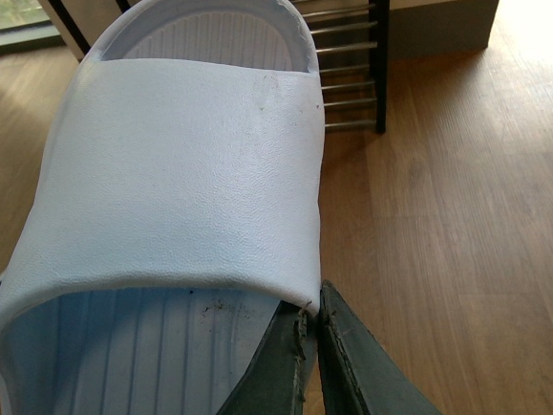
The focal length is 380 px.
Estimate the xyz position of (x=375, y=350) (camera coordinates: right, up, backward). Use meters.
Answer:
(0.019, -0.027, -0.071)

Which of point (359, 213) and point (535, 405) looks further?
point (359, 213)

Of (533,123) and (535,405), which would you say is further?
(533,123)

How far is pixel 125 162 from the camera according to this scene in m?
0.09

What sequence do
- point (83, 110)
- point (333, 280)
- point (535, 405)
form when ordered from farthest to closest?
point (333, 280) → point (535, 405) → point (83, 110)

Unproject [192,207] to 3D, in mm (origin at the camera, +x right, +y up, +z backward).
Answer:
(-19, 0, -85)

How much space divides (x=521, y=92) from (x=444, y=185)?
0.925 feet

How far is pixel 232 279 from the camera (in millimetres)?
78

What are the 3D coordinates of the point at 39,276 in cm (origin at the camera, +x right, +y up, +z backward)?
(-5.0, -1.5, -8.0)

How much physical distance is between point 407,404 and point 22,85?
1352 mm

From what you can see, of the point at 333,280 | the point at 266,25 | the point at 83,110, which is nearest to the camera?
the point at 83,110

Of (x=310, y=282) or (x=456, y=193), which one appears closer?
(x=310, y=282)

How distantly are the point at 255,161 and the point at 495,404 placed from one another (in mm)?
511

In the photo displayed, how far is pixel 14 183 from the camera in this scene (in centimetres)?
86.1

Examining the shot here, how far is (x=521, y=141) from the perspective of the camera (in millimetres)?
659

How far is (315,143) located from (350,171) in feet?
1.93

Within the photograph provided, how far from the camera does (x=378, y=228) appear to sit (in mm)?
614

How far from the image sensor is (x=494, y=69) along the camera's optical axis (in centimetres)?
77.6

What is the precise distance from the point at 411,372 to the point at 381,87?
1.517ft

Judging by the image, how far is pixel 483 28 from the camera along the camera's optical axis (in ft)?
2.61

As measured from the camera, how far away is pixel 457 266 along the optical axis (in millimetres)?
554

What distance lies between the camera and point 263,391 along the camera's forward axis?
0.204 ft
